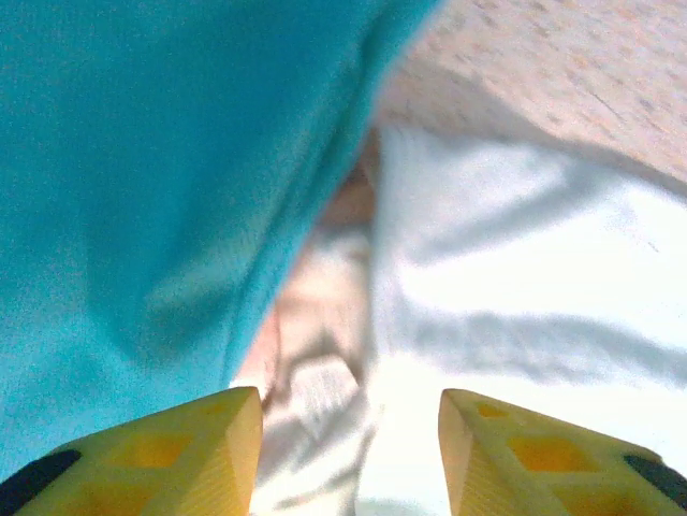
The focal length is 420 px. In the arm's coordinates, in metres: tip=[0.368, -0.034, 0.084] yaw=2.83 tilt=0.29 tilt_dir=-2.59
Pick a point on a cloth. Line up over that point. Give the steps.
Cloth: pixel (179, 137)
Spot straight below the gripper: (314, 299)
Gap right in the image ≈ -0.046 m
Gap up in the image ≈ 0.061 m
Image right, in the arm's axes = (cos(yaw), sin(yaw)) = (cos(2.83), sin(2.83)) = (-0.952, 0.307)
Image up, in the arm's axes = (-sin(yaw), cos(yaw)) = (-0.307, -0.952)
Move = gap right × image right + gap up × image up = -0.046 × (-0.952, 0.307) + 0.061 × (-0.307, -0.952) = (0.025, -0.072) m
Goal = tip + move = (0.368, -0.034) + (0.025, -0.072) = (0.393, -0.106) m
Distance to move = √(0.025² + (-0.072)²) = 0.076 m
Lined up before moving (within 0.02 m)? 0.076 ≥ 0.02, so no
